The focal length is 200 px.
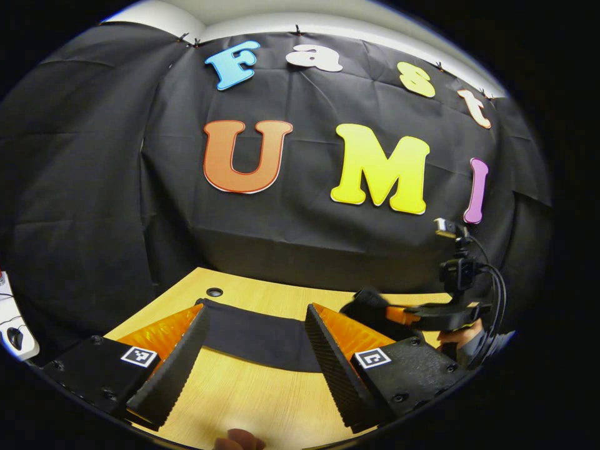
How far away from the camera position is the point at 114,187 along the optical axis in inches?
17.97

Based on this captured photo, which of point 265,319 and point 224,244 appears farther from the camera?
point 224,244

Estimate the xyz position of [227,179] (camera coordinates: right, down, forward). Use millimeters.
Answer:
(-235, -173, 616)

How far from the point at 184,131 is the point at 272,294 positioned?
0.731m

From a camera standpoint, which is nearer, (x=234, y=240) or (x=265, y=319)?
(x=265, y=319)

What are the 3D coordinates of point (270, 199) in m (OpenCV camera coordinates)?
(-0.093, -0.094, 0.624)

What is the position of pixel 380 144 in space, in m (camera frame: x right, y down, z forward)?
(0.272, -0.291, 0.569)

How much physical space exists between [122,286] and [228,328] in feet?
1.743

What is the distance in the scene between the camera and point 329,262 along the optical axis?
2.161 ft

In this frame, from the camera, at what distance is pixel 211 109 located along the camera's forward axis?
1.877 ft

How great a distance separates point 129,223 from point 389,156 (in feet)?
3.128

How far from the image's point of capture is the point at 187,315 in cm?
10.4

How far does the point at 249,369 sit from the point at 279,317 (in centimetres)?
20.0

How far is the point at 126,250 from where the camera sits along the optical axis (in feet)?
1.745

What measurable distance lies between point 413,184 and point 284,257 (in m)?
0.525

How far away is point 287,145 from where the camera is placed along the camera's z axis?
1.929 feet

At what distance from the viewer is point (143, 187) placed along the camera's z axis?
58.1 cm

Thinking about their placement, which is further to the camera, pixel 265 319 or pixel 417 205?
pixel 417 205

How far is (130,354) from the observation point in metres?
0.044

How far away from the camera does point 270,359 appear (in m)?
0.311

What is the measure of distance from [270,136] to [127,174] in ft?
1.778
